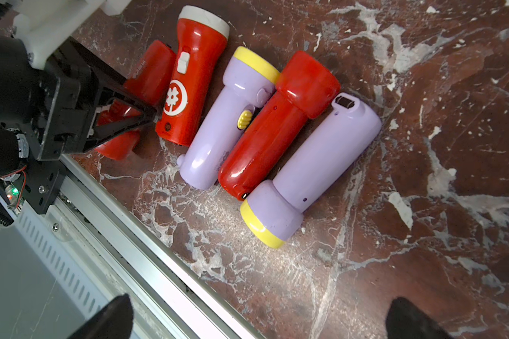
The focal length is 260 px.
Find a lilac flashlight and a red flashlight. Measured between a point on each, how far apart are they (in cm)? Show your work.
Lilac flashlight: at (272, 209), depth ≈ 19.2 cm
Red flashlight: at (308, 88), depth ≈ 19.1 cm
Gap across the image ≈ 8.8 cm
Depth gap = 19.2 − 19.1 = 0.1 cm
Straight-line distance = √(gap across the image² + depth gap²) = √(8.8² + 0.1²) = 8.8 cm
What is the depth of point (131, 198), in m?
0.300
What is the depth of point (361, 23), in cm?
22.0
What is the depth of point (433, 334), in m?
0.072
